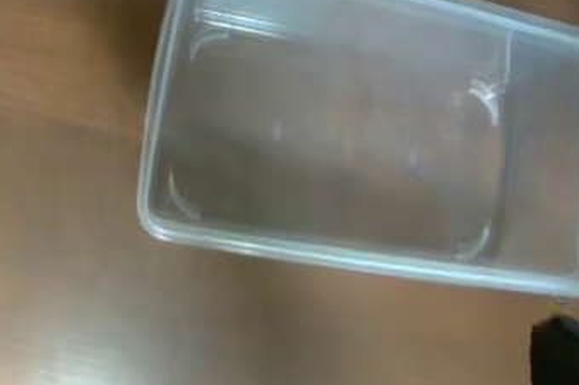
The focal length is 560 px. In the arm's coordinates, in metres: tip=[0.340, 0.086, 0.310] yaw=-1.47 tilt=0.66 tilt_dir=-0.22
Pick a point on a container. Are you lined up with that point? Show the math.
Container: pixel (379, 122)
Spot straight below the gripper: (153, 265)
Offset right in the picture ≈ 0.180 m
Offset up in the picture ≈ 0.117 m
Picture right, in the arm's axes = (cos(yaw), sin(yaw)) = (cos(-1.47), sin(-1.47)) = (0.101, -0.995)
Picture up, in the arm's axes = (-sin(yaw), cos(yaw)) = (0.995, 0.101)
Move = offset right × picture right + offset up × picture up = 0.180 × (0.101, -0.995) + 0.117 × (0.995, 0.101) = (0.135, -0.167) m
Goal = tip + move = (0.340, 0.086) + (0.135, -0.167) = (0.475, -0.081) m
Distance to move = √(0.135² + (-0.167)²) = 0.215 m
Lined up (within 0.02 m)? 0.215 ≥ 0.02, so no
